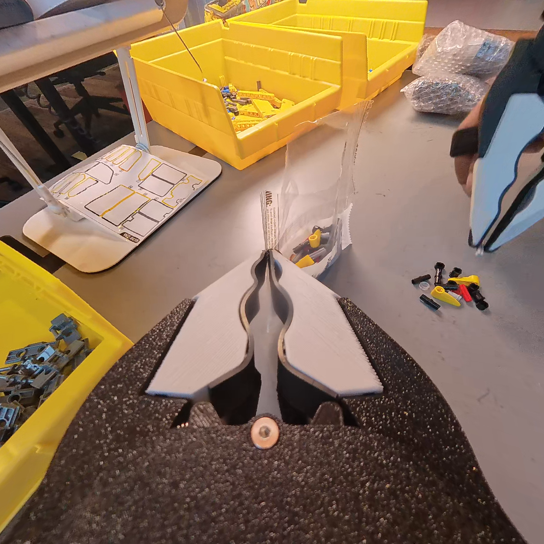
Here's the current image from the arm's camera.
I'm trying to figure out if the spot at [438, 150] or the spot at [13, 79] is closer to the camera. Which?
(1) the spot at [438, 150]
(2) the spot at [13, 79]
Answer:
(2) the spot at [13, 79]
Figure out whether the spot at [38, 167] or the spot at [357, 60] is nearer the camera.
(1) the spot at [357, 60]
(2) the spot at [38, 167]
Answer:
(1) the spot at [357, 60]
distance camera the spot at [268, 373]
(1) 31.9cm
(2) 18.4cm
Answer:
(2) 18.4cm
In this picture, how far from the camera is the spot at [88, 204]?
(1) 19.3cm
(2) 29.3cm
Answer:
(2) 29.3cm
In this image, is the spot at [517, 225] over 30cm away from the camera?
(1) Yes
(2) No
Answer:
(2) No
